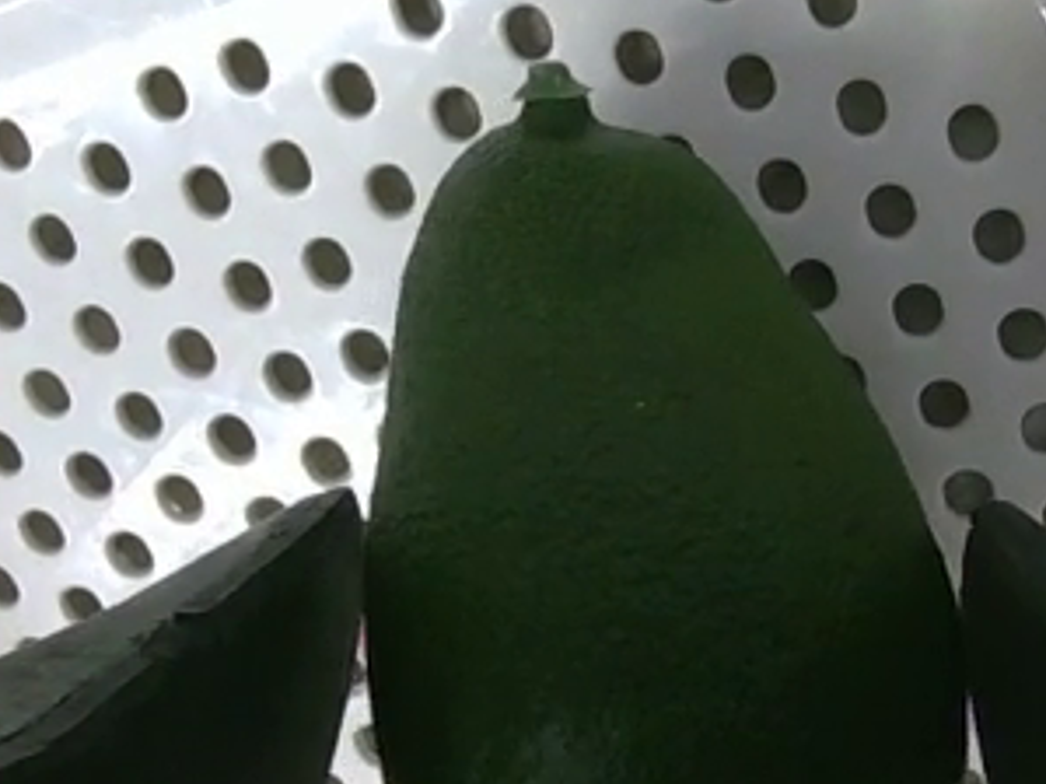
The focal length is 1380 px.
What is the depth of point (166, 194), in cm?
16.1
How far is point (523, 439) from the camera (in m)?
0.121
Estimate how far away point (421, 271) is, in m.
0.142
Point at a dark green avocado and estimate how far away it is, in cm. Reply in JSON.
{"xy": [659, 722], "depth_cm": 10.9}
